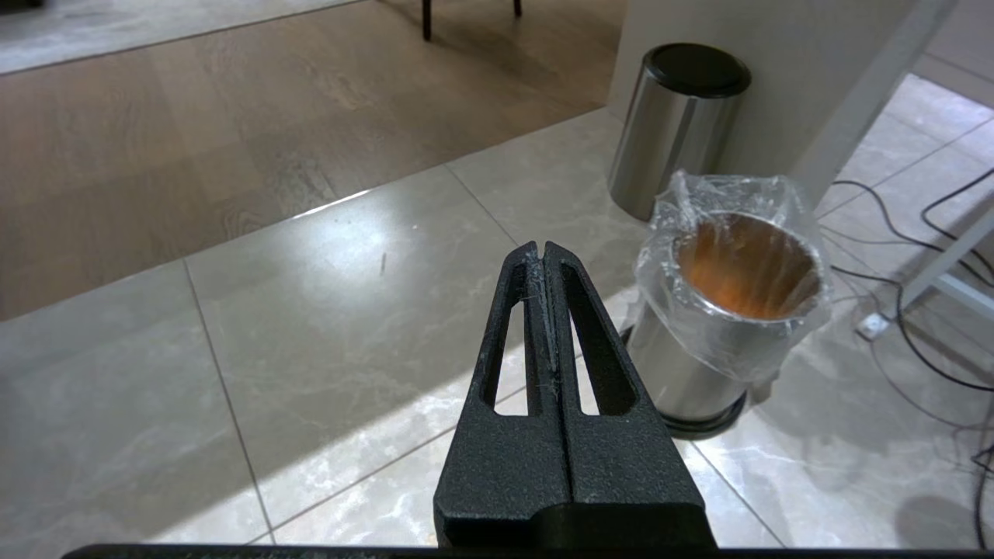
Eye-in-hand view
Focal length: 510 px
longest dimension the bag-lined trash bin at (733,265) approximately 405 millimeters
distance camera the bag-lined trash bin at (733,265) approximately 762 millimeters
